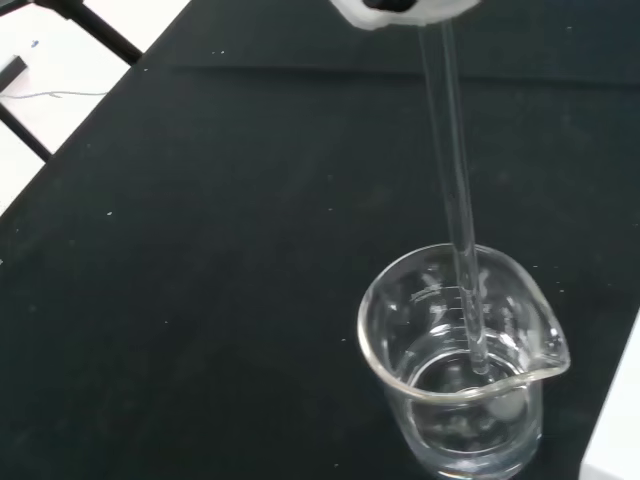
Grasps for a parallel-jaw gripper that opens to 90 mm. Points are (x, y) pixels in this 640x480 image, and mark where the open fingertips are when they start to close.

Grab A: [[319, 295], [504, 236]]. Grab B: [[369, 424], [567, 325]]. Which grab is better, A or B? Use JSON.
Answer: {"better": "B", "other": "slips"}

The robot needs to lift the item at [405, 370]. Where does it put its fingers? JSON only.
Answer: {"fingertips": [[350, 371], [576, 334]]}

